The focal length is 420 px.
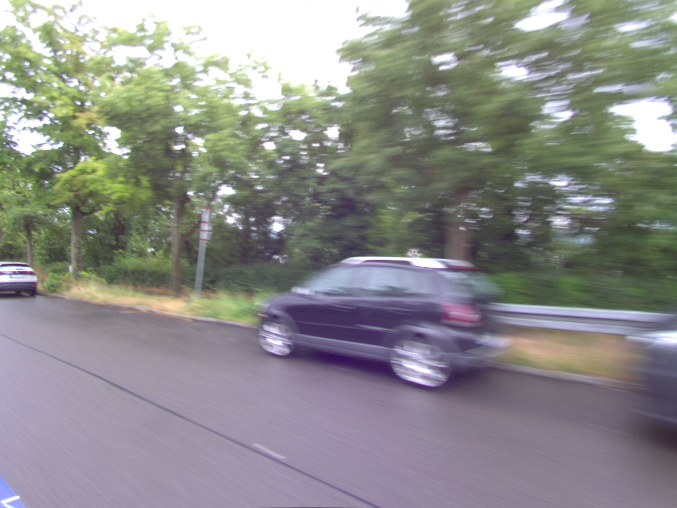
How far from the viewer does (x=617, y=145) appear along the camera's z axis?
544 cm

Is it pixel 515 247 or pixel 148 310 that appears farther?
pixel 515 247

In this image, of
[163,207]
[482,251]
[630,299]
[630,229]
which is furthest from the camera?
[163,207]

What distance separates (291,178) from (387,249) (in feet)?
14.2

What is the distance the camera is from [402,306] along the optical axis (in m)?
5.25

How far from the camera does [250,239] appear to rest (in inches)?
745

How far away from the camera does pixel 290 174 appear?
14262mm

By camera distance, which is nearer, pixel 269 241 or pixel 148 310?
pixel 148 310

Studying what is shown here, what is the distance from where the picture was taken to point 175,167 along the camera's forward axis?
13.0 m

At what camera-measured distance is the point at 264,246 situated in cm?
1668

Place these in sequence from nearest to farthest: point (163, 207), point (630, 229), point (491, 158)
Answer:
1. point (491, 158)
2. point (630, 229)
3. point (163, 207)

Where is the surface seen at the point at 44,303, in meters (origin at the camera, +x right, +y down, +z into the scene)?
(-11.22, 1.83, 15.43)

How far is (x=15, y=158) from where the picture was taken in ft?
54.8

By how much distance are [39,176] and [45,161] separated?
645 millimetres

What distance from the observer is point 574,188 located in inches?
412

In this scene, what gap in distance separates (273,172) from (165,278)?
11155 millimetres

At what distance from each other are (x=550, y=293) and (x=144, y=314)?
10669 mm

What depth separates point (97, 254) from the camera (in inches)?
1022

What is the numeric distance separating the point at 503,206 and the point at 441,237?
2287mm

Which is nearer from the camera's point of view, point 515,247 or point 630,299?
point 630,299

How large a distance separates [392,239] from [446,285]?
9.59m

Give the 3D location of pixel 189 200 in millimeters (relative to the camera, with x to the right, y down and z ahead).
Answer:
(-5122, -1797, 14147)

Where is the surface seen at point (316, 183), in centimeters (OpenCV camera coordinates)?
(-68, -203, 1245)
